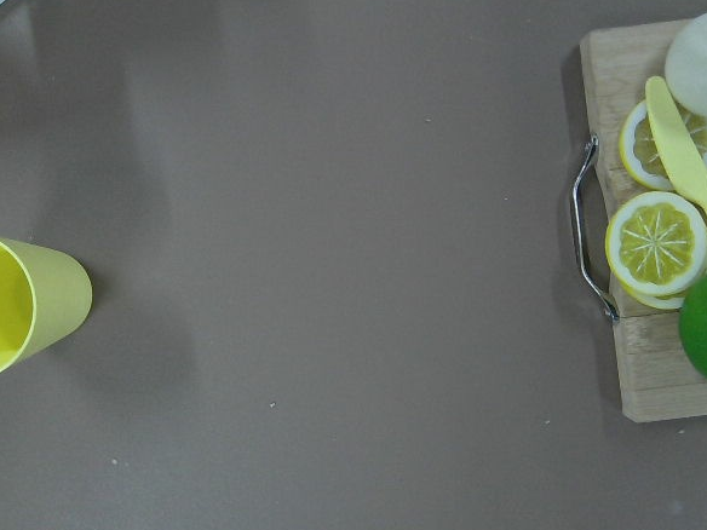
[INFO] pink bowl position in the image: not in view
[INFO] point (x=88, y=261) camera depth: 35.9 cm
